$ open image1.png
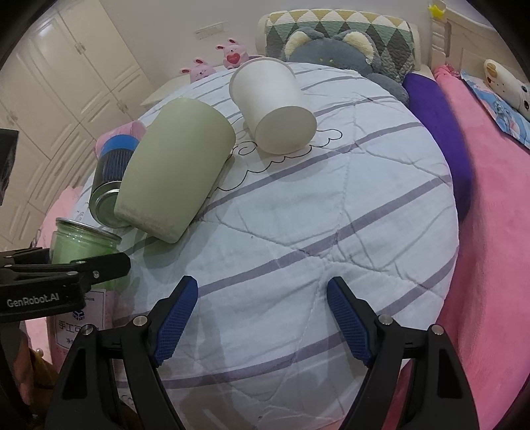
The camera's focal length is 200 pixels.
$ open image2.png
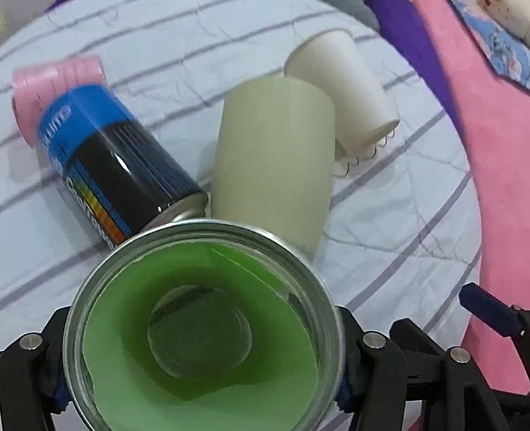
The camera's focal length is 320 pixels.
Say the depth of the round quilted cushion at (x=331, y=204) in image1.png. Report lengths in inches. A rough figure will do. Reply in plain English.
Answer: The round quilted cushion at (x=331, y=204) in image1.png sits 5 inches from the camera.
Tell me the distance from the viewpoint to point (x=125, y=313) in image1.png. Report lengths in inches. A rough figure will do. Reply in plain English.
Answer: The depth of point (x=125, y=313) in image1.png is 5 inches.
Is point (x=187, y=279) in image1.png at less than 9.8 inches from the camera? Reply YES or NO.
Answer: YES.
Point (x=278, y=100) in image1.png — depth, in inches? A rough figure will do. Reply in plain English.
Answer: Point (x=278, y=100) in image1.png has a depth from the camera of 5 inches.
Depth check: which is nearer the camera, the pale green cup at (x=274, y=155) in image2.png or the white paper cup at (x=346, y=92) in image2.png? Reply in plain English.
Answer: The pale green cup at (x=274, y=155) in image2.png and the white paper cup at (x=346, y=92) in image2.png differ in depth, and the closer of them is the pale green cup.
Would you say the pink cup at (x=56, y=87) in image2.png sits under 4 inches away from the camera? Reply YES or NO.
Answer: NO.
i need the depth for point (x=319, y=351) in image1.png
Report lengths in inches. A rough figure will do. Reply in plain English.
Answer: The camera sees point (x=319, y=351) in image1.png at a depth of 4 inches.
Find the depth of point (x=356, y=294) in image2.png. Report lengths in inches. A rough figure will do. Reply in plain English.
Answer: Seen from the camera, point (x=356, y=294) in image2.png lies at a depth of 8 inches.
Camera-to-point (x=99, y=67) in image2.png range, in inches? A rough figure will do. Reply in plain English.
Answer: From where the picture was taken, point (x=99, y=67) in image2.png is about 7 inches away.
